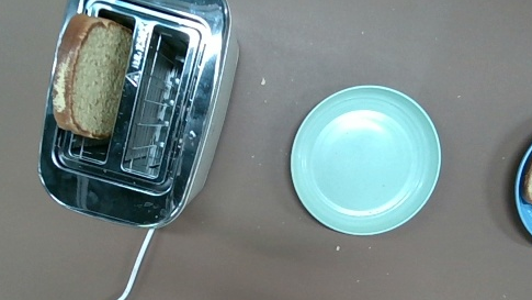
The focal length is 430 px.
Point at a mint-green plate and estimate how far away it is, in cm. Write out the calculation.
Location: (366, 150)
Opposite edges: (291, 160), (440, 160)
Size in the image = 440 - 291 = 149 px
Real size ≈ 20.0 cm
Distance = focal length · real size / size in the image = 430 · 20.0 / 149 = 57.7 cm
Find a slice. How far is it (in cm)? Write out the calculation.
Location: (95, 44)
Opposite edges: (77, 134), (100, 17)
Size in the image = √((100 - 77)² + (134 - 17)²) = 119 px
Real size ≈ 10.2 cm
Distance = focal length · real size / size in the image = 430 · 10.2 / 119 = 36.9 cm
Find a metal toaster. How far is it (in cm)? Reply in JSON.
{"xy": [137, 177], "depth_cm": 41.7}
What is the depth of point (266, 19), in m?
0.560
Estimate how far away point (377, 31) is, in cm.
56.1
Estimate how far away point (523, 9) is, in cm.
55.3
